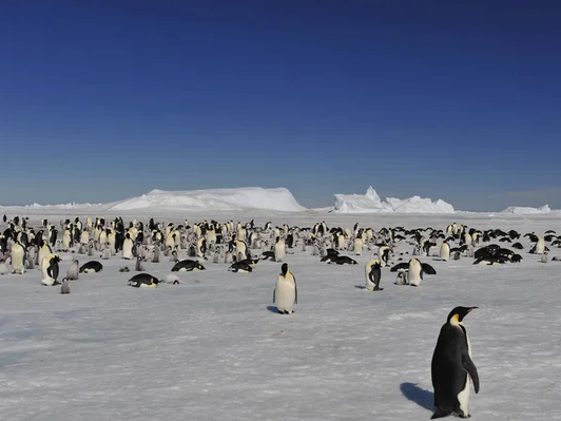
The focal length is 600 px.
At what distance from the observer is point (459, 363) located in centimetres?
547

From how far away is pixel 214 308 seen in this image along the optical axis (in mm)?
11124

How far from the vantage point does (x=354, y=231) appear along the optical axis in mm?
37654

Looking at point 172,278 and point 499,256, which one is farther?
point 499,256

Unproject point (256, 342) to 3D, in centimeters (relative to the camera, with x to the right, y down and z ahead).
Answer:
(-32, 181, 828)

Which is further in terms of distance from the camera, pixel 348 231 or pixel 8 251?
pixel 348 231

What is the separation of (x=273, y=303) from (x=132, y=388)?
5.26 metres

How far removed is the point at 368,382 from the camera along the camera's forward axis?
6.42 m

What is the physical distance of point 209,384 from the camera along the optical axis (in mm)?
6347

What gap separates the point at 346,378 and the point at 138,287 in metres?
8.57

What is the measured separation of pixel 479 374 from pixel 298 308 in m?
4.81

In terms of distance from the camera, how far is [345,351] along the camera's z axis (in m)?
7.72

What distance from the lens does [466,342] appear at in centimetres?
562

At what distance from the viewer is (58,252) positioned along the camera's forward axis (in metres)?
24.5

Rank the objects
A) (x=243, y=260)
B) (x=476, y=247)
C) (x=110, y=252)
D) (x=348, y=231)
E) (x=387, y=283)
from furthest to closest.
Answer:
(x=348, y=231) → (x=476, y=247) → (x=110, y=252) → (x=243, y=260) → (x=387, y=283)

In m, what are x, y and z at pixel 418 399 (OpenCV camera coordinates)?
(1.35, 1.85, 5.87)

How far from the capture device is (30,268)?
59.5 feet

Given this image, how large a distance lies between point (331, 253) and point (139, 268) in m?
6.64

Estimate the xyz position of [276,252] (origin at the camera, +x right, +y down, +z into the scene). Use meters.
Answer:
(-0.13, 1.51, 21.60)

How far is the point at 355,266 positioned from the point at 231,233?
1888cm

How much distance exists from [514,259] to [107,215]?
53843 mm

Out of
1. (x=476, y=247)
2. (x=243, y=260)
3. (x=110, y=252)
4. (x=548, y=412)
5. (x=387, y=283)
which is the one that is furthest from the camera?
(x=476, y=247)

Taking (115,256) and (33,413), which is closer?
(33,413)
